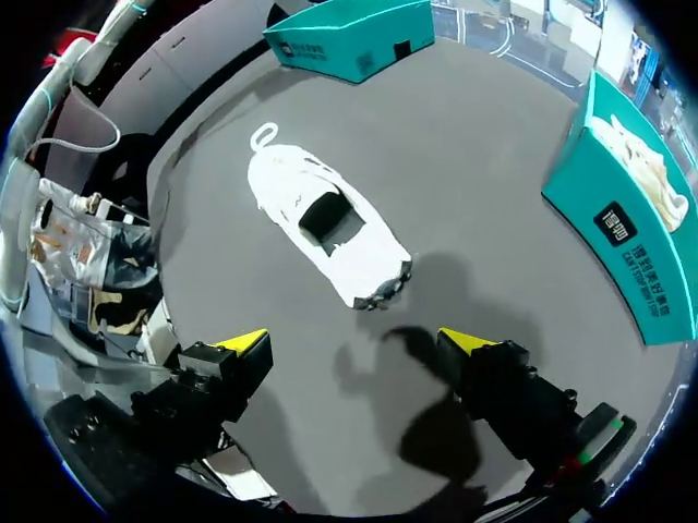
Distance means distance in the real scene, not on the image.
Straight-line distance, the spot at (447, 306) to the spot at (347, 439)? 0.21 m
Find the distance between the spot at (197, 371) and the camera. 0.06 m
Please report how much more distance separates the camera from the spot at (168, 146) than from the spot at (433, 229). 0.33 m
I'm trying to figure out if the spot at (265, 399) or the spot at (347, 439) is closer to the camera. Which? the spot at (347, 439)
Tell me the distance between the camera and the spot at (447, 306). 0.24 m
